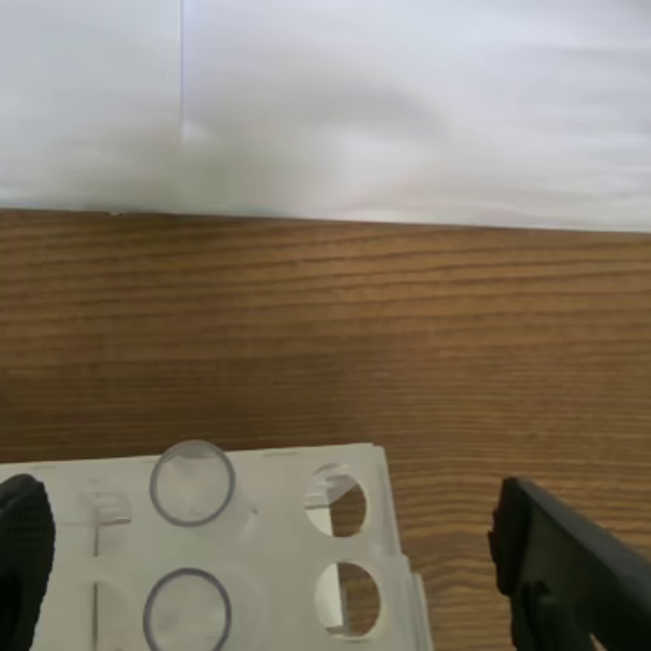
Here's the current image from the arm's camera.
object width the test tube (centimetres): 2
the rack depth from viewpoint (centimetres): 15
